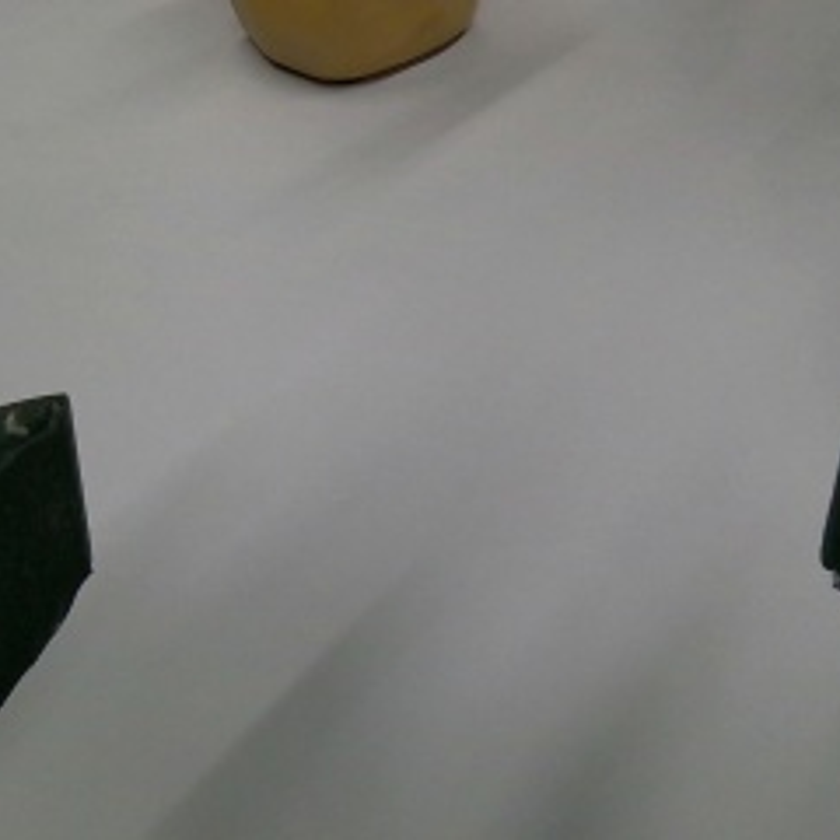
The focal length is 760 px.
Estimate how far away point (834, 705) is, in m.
0.126
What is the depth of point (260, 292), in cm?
18.6
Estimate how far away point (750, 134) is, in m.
0.229
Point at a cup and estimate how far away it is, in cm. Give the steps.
Position in the image: (355, 36)
Edge pixels: (253, 42), (449, 42)
Size in the image = 449 - 253 = 196 px
Physical size ≈ 6.3 cm
Depth = focal length × physical size / size in the image = 760 × 6.3 / 196 = 24.4 cm
